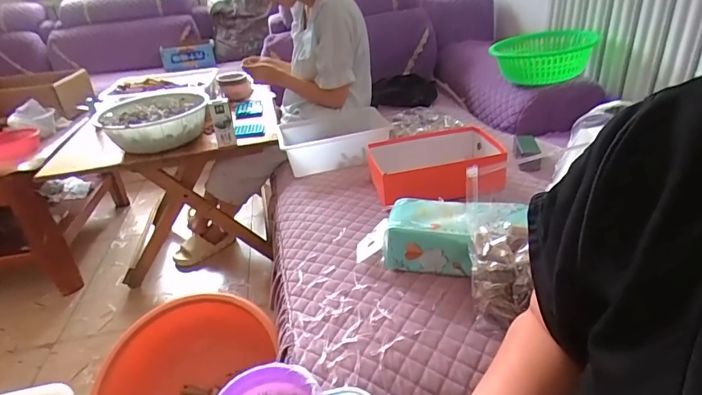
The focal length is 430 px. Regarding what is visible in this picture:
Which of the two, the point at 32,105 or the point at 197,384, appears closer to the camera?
the point at 197,384

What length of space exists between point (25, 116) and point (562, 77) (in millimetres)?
1793

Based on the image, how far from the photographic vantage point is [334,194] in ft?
3.610

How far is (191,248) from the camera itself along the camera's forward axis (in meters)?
1.616

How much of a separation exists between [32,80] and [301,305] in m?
1.797

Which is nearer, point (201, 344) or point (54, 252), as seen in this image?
point (201, 344)

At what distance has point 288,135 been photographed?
1.370 m

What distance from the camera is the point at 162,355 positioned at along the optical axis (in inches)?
34.00

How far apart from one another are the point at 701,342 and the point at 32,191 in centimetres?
164.3

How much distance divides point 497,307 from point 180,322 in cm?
60.6

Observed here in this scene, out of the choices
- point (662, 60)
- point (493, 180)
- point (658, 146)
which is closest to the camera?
point (658, 146)

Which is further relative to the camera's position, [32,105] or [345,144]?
[32,105]

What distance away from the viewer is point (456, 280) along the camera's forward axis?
2.524 feet

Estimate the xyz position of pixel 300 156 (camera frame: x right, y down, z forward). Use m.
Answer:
(-0.140, -0.113, 1.198)

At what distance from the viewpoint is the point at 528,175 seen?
3.464 ft

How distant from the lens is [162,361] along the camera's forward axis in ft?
2.843

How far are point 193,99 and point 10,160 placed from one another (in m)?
0.648

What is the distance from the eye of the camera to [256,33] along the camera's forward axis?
258.1cm

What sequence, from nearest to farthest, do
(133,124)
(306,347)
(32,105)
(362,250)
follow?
(306,347) < (362,250) < (133,124) < (32,105)

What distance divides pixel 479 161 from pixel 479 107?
2.681ft

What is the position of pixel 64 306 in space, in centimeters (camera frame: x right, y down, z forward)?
(-98.9, 37.5, 148.3)

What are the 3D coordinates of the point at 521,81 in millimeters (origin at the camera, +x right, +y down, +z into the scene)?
(587, -400, 1478)

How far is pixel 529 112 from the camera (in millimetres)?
1439
